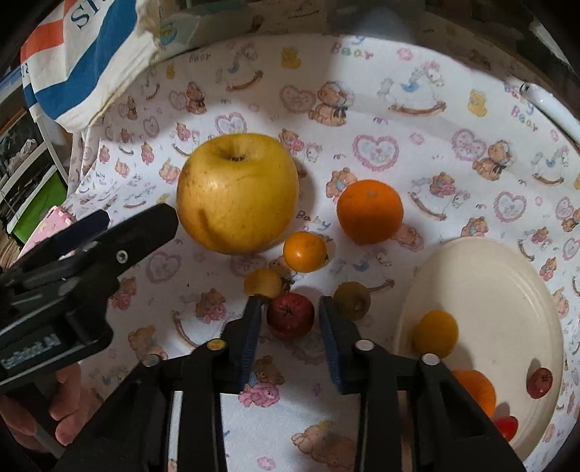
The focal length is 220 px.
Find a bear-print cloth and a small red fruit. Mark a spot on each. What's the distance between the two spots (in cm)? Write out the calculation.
Bear-print cloth: pixel (399, 109), depth ≈ 11.9 cm
Small red fruit: pixel (290, 315), depth ≈ 11.7 cm
Offset across the image ≈ 15.0 cm
Depth offset = 11.9 - 11.7 = 0.2 cm
Total distance = √(offset across the image² + depth offset²) = √(15.0² + 0.2²) = 15.0 cm
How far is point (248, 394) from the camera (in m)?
0.11
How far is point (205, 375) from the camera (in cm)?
6.0
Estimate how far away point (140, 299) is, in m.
0.14
